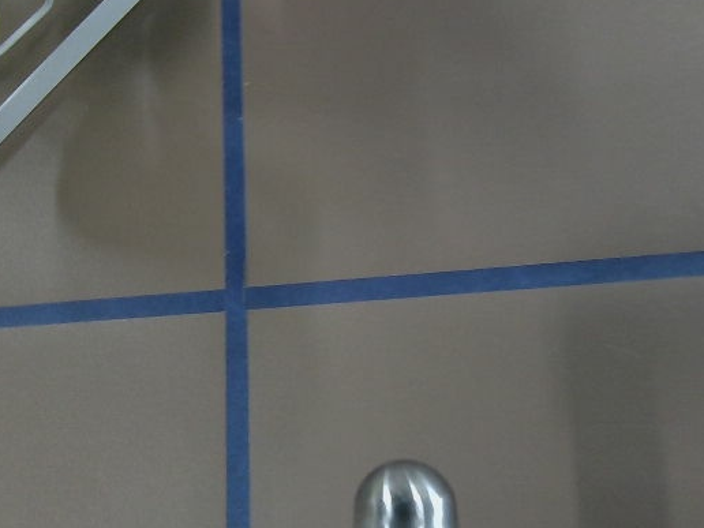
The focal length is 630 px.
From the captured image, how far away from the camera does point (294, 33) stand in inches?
11.73

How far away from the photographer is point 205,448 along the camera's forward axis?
260 mm

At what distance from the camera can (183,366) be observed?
0.27 meters

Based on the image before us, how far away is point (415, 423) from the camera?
24.7 centimetres

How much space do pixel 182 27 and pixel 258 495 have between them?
0.717ft

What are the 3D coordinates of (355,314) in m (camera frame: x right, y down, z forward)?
(0.001, 0.021, 0.262)

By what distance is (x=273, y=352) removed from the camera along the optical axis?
0.27 metres

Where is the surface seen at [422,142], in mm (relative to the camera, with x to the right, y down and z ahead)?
(30, -52, 274)

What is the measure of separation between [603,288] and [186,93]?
20.5cm

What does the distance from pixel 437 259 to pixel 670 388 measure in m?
0.10

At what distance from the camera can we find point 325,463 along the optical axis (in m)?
0.25

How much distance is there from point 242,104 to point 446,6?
0.335ft

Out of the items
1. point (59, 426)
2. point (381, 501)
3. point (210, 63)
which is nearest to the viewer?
point (381, 501)

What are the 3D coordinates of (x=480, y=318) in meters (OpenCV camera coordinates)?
(0.052, 0.022, 0.252)

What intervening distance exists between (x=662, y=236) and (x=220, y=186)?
0.612 ft

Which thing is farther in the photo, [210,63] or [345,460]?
[210,63]

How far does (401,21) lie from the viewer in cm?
28.9

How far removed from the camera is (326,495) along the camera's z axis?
0.25 meters

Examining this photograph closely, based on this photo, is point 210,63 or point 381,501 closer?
point 381,501

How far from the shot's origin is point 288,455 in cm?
25.3

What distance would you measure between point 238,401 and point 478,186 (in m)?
0.13

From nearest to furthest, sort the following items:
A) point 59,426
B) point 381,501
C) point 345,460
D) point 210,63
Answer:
point 381,501 → point 345,460 → point 59,426 → point 210,63

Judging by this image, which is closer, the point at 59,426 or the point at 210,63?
the point at 59,426
